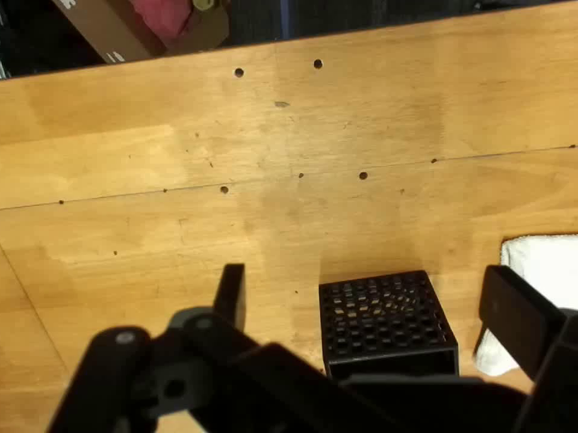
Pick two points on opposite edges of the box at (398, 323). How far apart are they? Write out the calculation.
Real span ≈ 13.6 cm
Endpoints: (321, 328), (448, 321)
Span in the image = √((448 - 321)² + (328 - 321)²) = 127 px
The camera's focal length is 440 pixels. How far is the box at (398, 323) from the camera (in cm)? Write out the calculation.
Distance = focal length · real span / span in the image = 440 · 13.6 / 127 = 47.1 cm
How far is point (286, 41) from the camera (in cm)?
44.3
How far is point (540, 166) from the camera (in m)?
0.49
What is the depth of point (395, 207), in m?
0.52
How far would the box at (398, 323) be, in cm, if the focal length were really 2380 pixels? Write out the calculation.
Distance = focal length · real span / span in the image = 2380 · 13.6 / 127 = 254.9 cm
